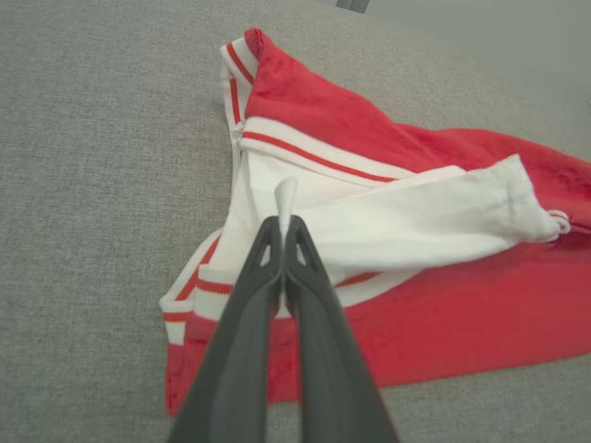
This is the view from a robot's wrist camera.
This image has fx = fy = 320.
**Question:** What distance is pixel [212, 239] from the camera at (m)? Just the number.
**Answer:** 0.136

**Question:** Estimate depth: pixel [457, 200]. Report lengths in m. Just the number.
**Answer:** 0.171

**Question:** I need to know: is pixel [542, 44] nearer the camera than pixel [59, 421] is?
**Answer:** No

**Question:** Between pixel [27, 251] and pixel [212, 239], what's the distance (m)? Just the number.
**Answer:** 0.073

